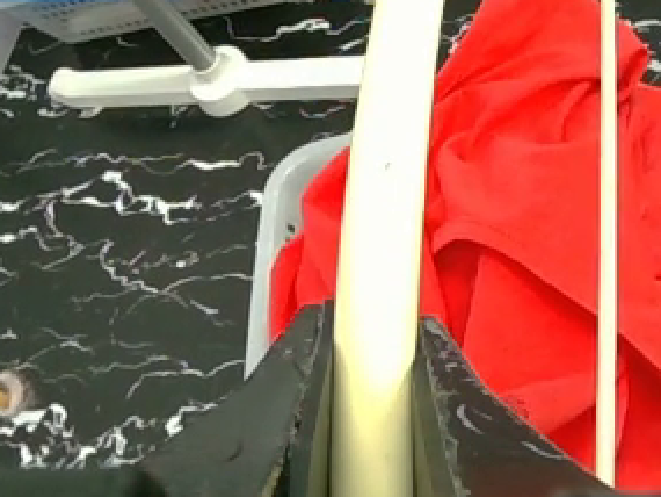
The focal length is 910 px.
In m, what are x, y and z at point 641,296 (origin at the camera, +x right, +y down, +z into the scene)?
(0.130, 0.020, 0.371)

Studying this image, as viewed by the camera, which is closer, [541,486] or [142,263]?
[541,486]

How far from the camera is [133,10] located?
2.758 feet

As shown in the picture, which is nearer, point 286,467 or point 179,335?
point 286,467

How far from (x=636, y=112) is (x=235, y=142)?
411 mm

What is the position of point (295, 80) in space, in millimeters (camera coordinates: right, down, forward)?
(-28, -141, 756)

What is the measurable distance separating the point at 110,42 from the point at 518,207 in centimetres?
63.1

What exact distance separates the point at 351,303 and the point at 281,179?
483mm

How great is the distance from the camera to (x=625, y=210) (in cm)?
38.6

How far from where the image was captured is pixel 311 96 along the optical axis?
76.1 centimetres

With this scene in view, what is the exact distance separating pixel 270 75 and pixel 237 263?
6.59 inches

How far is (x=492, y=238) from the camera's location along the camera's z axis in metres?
0.360

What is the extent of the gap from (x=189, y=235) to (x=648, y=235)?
0.438m

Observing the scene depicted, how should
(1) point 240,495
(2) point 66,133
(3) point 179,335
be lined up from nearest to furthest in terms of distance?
1. (1) point 240,495
2. (3) point 179,335
3. (2) point 66,133

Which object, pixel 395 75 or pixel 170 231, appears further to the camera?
pixel 170 231

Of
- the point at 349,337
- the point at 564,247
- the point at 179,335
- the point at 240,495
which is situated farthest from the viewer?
the point at 179,335

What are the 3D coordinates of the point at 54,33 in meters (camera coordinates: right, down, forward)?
(-0.270, -0.212, 0.900)

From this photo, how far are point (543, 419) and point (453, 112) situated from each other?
0.161m

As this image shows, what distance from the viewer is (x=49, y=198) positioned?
2.732ft

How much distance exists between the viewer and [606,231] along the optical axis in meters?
0.357

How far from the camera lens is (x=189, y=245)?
744 millimetres

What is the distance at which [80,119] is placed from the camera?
2.851 ft

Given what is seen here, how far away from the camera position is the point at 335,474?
0.113m
